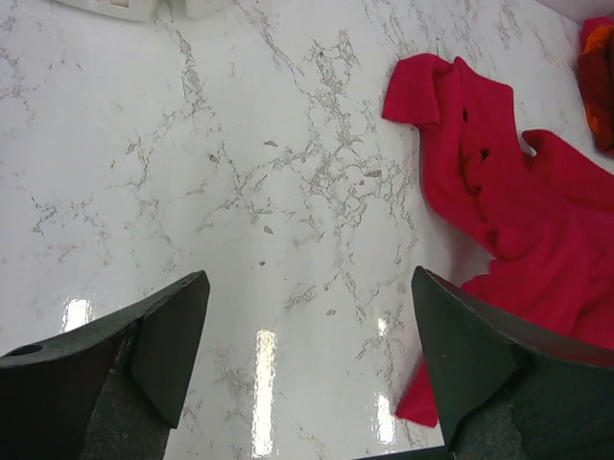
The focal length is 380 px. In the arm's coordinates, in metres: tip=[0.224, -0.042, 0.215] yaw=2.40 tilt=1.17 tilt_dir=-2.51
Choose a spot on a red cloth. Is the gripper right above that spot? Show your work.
Red cloth: pixel (540, 211)
Going straight down, the gripper lands at: (214, 305)
Gap right in the picture ≈ 0.320 m
Gap up in the picture ≈ 0.099 m
Picture right, in the arm's axes = (cos(yaw), sin(yaw)) = (cos(2.40), sin(2.40)) = (-0.737, 0.675)
Picture up, in the arm's axes = (-sin(yaw), cos(yaw)) = (-0.675, -0.737)
Move = gap right · picture right + gap up · picture up = 0.320 · (-0.737, 0.675) + 0.099 · (-0.675, -0.737) = (-0.303, 0.143) m
Target = tip + move = (0.224, -0.042) + (-0.303, 0.143) = (-0.079, 0.101) m
Length of the move = √((-0.303)² + 0.143²) = 0.335 m
Lined up (within 0.02 m)? 0.335 ≥ 0.02, so no
